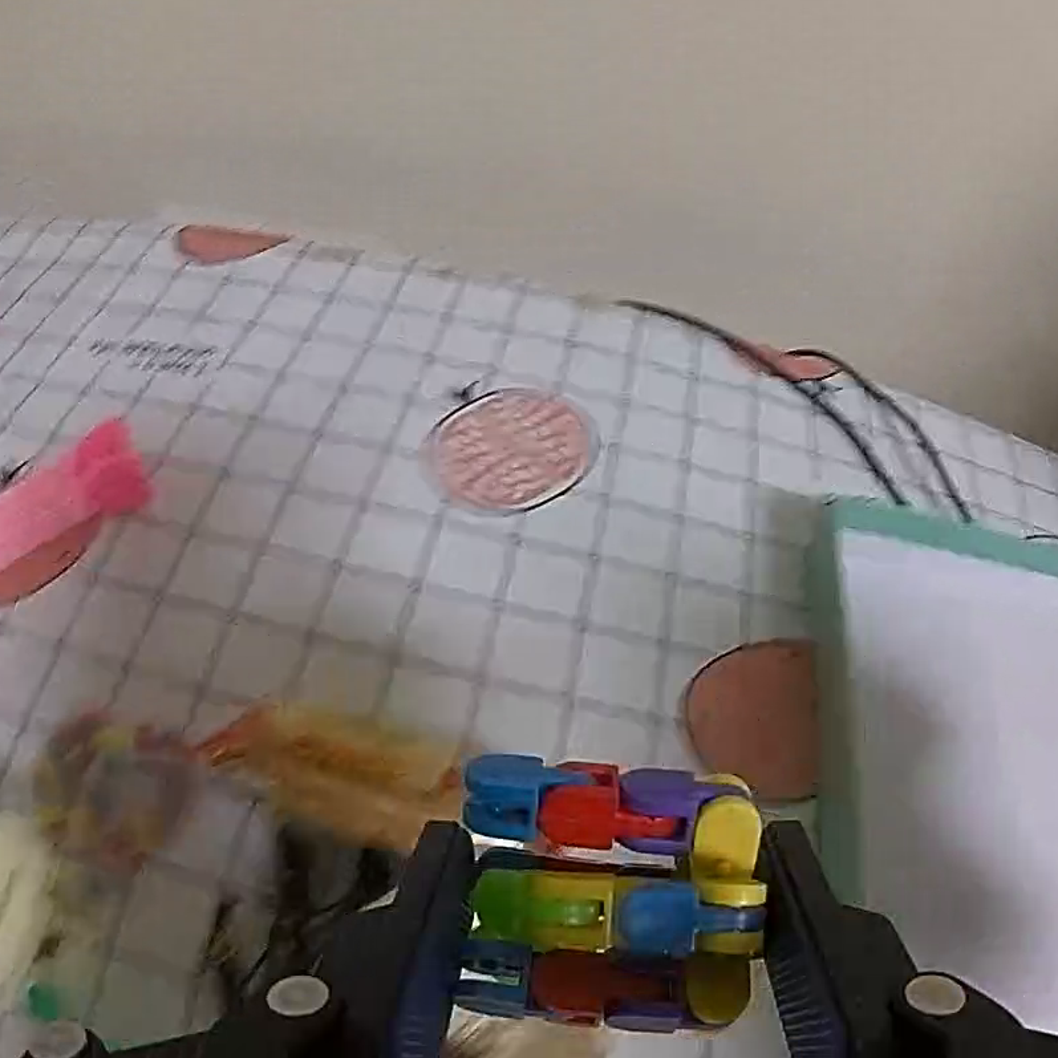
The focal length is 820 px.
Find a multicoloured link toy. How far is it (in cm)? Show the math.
Pixel: (568, 941)
Edges: (476, 882), (764, 909)
Size in the image = √((764 - 476)² + (909 - 882)²) = 289 px
Real size ≈ 3.7 cm
Depth = focal length × real size / size in the image = 820 × 3.7 / 289 = 10.5 cm
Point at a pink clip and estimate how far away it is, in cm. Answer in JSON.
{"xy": [96, 481], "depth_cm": 24.4}
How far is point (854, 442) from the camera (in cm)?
35.6
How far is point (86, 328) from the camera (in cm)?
30.6
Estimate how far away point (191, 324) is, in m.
0.318
